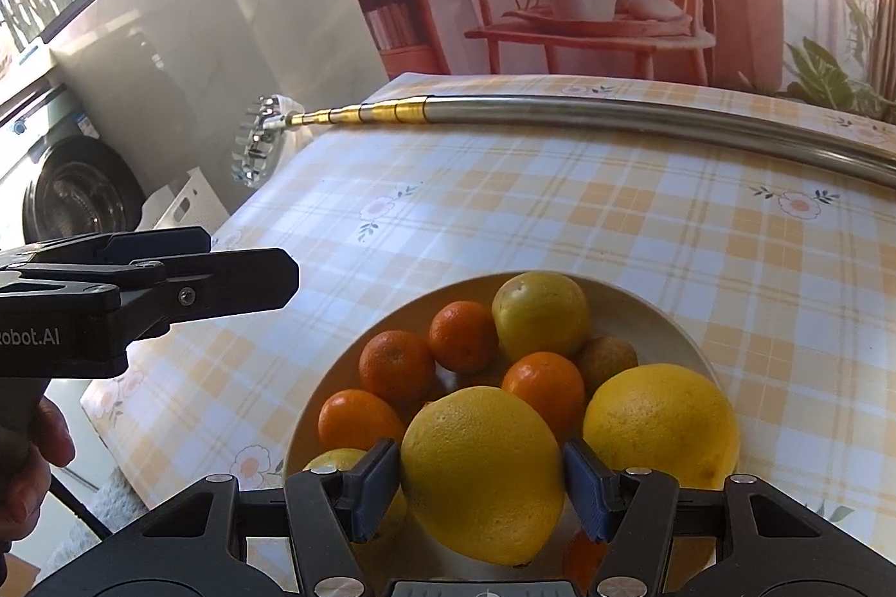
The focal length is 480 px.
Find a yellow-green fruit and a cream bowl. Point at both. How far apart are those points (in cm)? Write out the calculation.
Yellow-green fruit: at (540, 313), depth: about 18.8 cm
Cream bowl: at (655, 317), depth: about 24.6 cm
Offset across the image: about 7.0 cm
Depth offset = 24.6 - 18.8 = 5.8 cm
Distance = sqrt(offset across the image^2 + depth offset^2) = sqrt(7.0^2 + 5.8^2) = 9.1 cm
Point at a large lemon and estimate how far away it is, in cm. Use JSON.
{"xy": [662, 424], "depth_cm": 16.5}
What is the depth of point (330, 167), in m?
0.519
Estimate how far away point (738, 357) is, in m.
0.247
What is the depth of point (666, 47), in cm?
71.2
